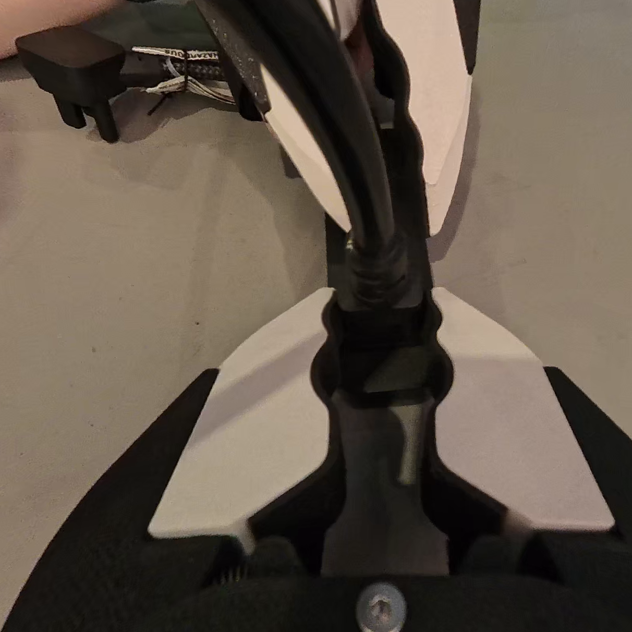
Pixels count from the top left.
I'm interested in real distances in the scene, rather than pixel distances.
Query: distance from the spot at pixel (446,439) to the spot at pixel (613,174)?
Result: 18.3 cm
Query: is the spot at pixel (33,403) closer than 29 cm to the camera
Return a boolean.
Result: true
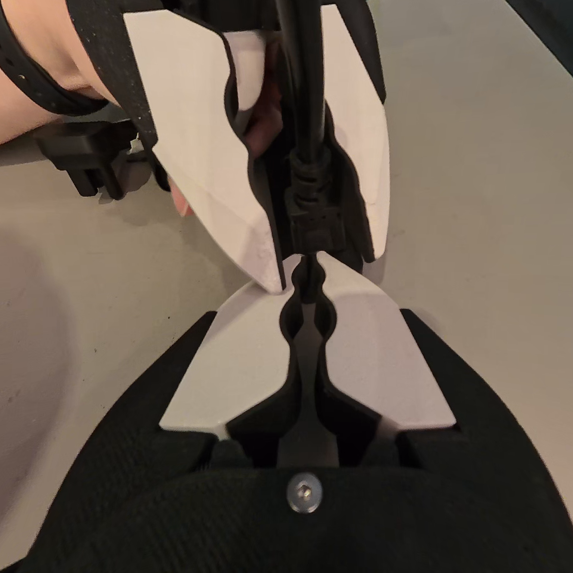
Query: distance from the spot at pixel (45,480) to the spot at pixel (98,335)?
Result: 6.8 cm
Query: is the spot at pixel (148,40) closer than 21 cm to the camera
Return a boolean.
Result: true
